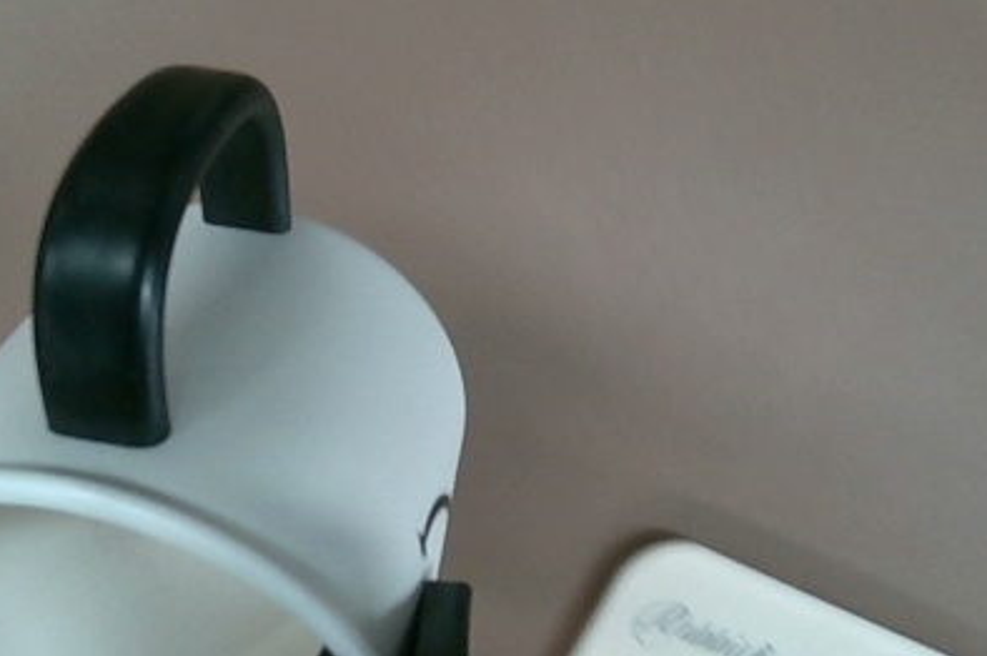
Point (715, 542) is 0.0 centimeters above the table.
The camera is 42.2 centimeters above the table.
